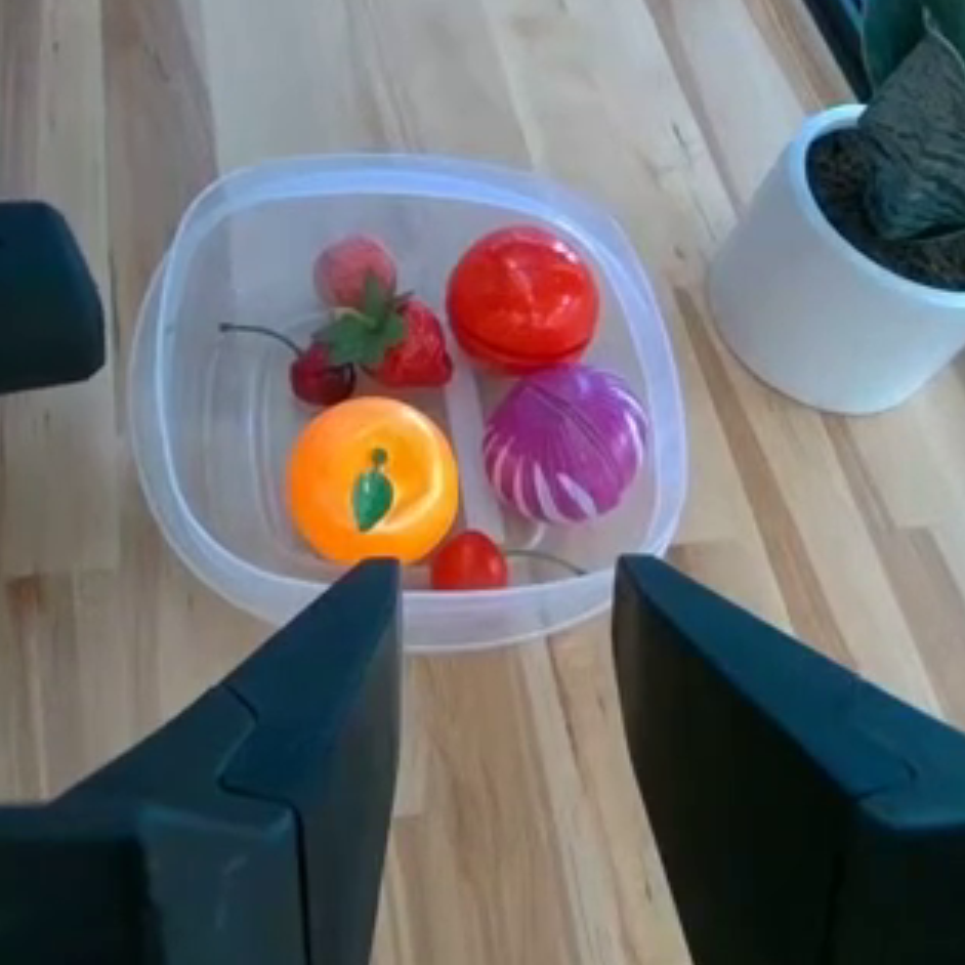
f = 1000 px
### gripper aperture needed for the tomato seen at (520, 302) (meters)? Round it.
0.05

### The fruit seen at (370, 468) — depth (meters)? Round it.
0.29

